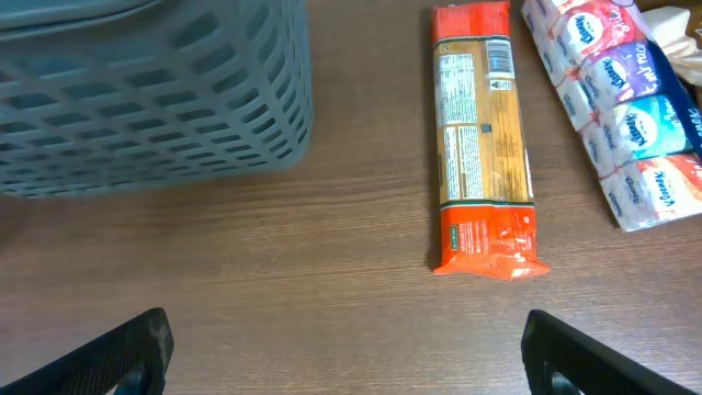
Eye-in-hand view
Question: From the tips of the fingers, how far is it to the barcode near (500,66)? Use a full sentence.
Answer: The distance separating the barcode near (500,66) from the fingertips is 36.0 cm.

Question: What's the approach distance from the fingertips to the orange snack pack near (488,217)? Use a full sentence.
Answer: The orange snack pack near (488,217) lies ahead of the gripper tips, along the gripper axis, by 21.4 cm.

Question: How far laterally do the gripper fingers have to travel to be aligned with the orange snack pack near (488,217)? Use a full sentence.
Answer: Measured sideways from the fingers, the position of the orange snack pack near (488,217) is 12.6 cm to the right.

